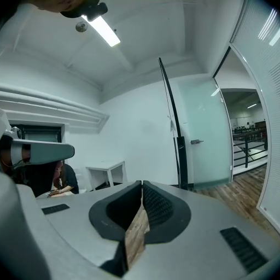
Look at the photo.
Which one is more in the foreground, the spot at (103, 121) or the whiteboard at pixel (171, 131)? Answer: The whiteboard at pixel (171, 131) is closer.
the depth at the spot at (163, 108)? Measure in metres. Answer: Depth: 1.707 metres.
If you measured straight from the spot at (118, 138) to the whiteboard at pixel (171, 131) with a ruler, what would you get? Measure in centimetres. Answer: Straight line: 134.0 centimetres.
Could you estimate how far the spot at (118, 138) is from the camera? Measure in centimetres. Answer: Roughly 216.4 centimetres from the viewpoint.
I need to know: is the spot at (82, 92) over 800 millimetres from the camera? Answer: Yes
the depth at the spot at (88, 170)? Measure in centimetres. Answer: That's 187.9 centimetres.
